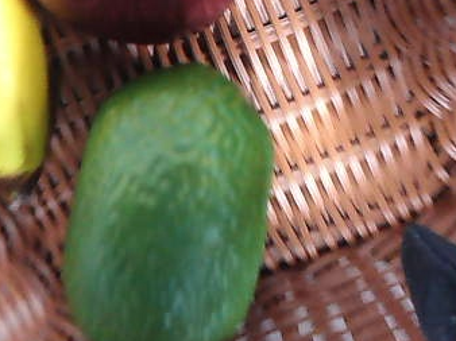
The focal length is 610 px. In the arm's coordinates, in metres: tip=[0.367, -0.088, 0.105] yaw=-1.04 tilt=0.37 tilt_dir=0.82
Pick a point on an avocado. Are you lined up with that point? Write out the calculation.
Avocado: pixel (169, 220)
Going straight down, the gripper lands at: (191, 226)
Gap right in the picture ≈ -0.005 m
Gap up in the picture ≈ 0.002 m
Picture right, in the arm's axes = (cos(yaw), sin(yaw)) = (cos(-1.04), sin(-1.04)) = (0.506, -0.862)
Picture up, in the arm's axes = (-sin(yaw), cos(yaw)) = (0.862, 0.506)
Move = gap right × picture right + gap up × picture up = -0.005 × (0.506, -0.862) + 0.002 × (0.862, 0.506) = (-0.001, 0.005) m
New position = tip + move = (0.367, -0.088) + (-0.001, 0.005) = (0.366, -0.083) m
Length of the move = √((-0.001)² + 0.005²) = 0.005 m
Lined up (within 0.02 m)? 0.005 < 0.02, so yes
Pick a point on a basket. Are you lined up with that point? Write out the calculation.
Basket: pixel (371, 43)
Going straight down, the gripper lands at: (191, 226)
Gap right in the picture ≈ 0.050 m
Gap up in the picture ≈ 0.046 m
Picture right, in the arm's axes = (cos(yaw), sin(yaw)) = (cos(-1.04), sin(-1.04)) = (0.506, -0.862)
Picture up, in the arm's axes = (-sin(yaw), cos(yaw)) = (0.862, 0.506)
Move = gap right × picture right + gap up × picture up = 0.050 × (0.506, -0.862) + 0.046 × (0.862, 0.506) = (0.065, -0.020) m
New position = tip + move = (0.367, -0.088) + (0.065, -0.020) = (0.432, -0.108) m
Length of the move = √(0.065² + (-0.020)²) = 0.068 m
Lined up (within 0.02 m)? 0.068 ≥ 0.02, so no
